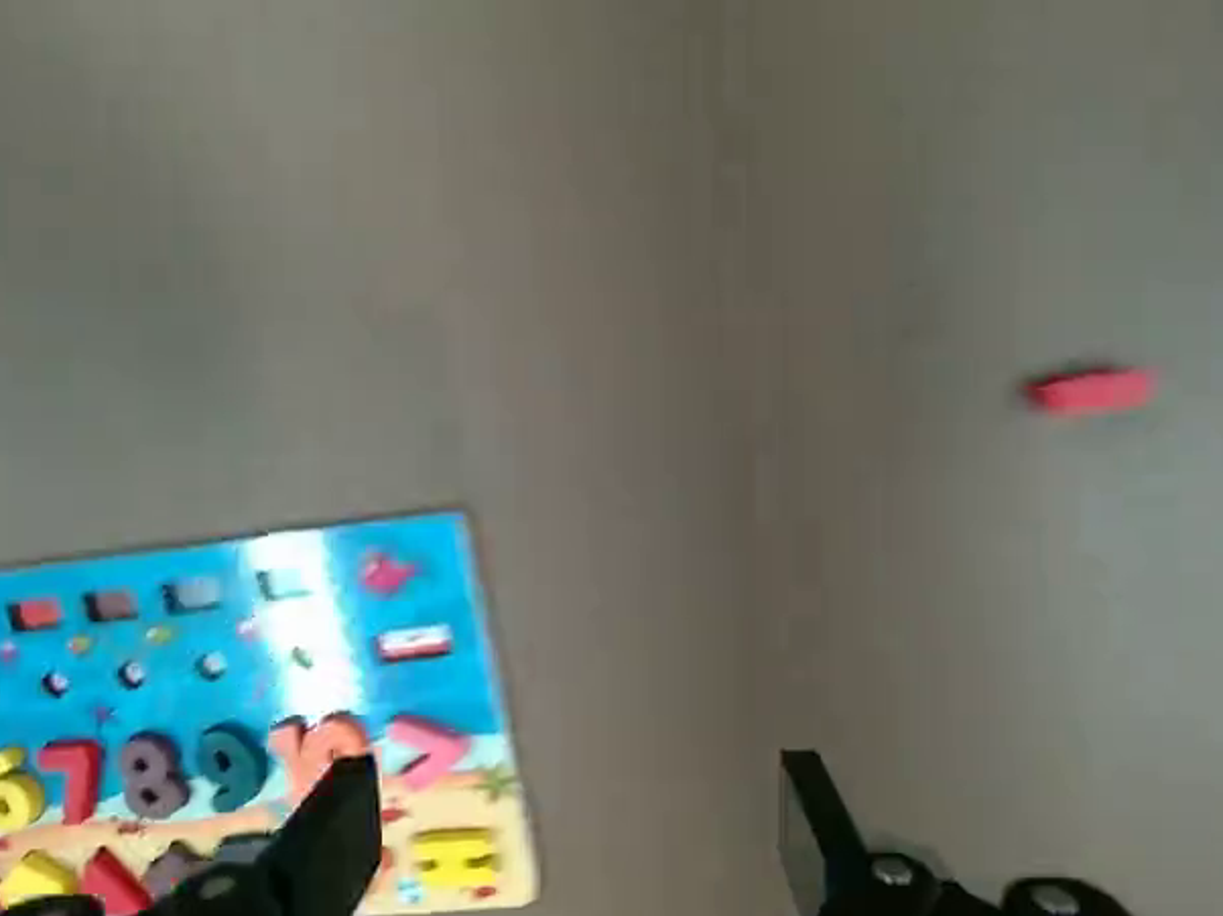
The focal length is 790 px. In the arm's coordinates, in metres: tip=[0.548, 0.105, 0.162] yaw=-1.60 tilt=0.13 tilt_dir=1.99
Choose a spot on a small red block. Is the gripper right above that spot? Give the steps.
Small red block: pixel (1116, 390)
Spot straight below the gripper: (654, 561)
Error right in the image ≈ 0.160 m
Error up in the image ≈ 0.067 m
Image right, in the arm's axes = (cos(yaw), sin(yaw)) = (cos(-1.60), sin(-1.60)) = (-0.029, -1.000)
Image up, in the arm's axes = (-sin(yaw), cos(yaw)) = (1.000, -0.029)
Move = error right × image right + error up × image up = 0.160 × (-0.029, -1.000) + 0.067 × (1.000, -0.029) = (0.062, -0.162) m
Goal = tip + move = (0.548, 0.105) + (0.062, -0.162) = (0.610, -0.057) m
Distance to move = √(0.062² + (-0.162)²) = 0.173 m
Lined up (within 0.02 m)? 0.173 ≥ 0.02, so no
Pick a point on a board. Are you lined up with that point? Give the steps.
Board: pixel (171, 691)
Spot straight below the gripper: (654, 561)
Error right in the image ≈ -0.212 m
Error up in the image ≈ -0.064 m
Image right, in the arm's axes = (cos(yaw), sin(yaw)) = (cos(-1.60), sin(-1.60)) = (-0.029, -1.000)
Image up, in the arm's axes = (-sin(yaw), cos(yaw)) = (1.000, -0.029)
Move = error right × image right + error up × image up = -0.212 × (-0.029, -1.000) + (-0.064) × (1.000, -0.029) = (-0.058, 0.214) m
Goal = tip + move = (0.548, 0.105) + (-0.058, 0.214) = (0.490, 0.319) m
Distance to move = √((-0.058)² + 0.214²) = 0.222 m
Lined up (within 0.02 m)? 0.222 ≥ 0.02, so no
